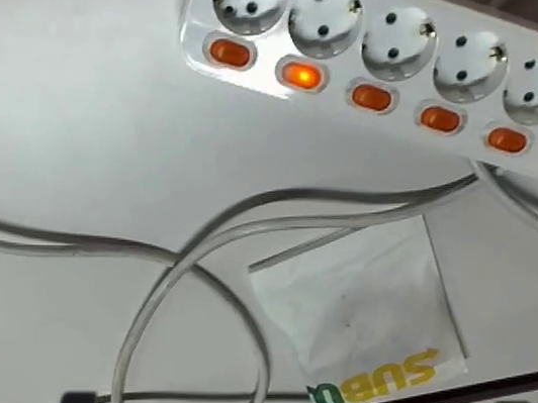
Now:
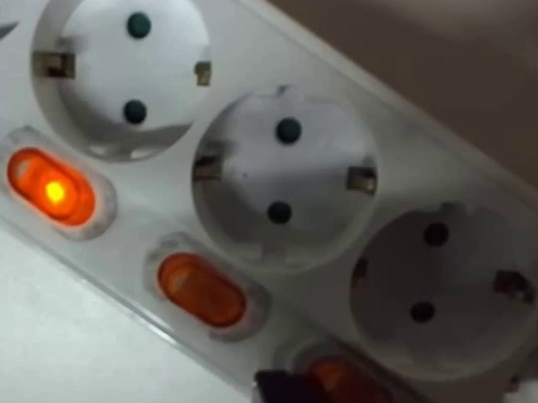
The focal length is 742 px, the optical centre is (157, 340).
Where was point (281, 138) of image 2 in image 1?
out of view
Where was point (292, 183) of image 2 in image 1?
out of view
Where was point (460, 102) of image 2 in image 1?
out of view
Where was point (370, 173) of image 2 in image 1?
out of view
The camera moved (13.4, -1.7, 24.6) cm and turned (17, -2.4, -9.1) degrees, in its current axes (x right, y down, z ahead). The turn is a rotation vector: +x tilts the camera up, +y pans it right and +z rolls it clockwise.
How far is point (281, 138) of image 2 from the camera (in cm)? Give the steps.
In image 1: out of view, so can't triangulate
Estimated depth ~ 16.6 cm
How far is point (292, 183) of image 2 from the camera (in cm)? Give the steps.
In image 1: out of view, so can't triangulate
Estimated depth ~ 16.8 cm
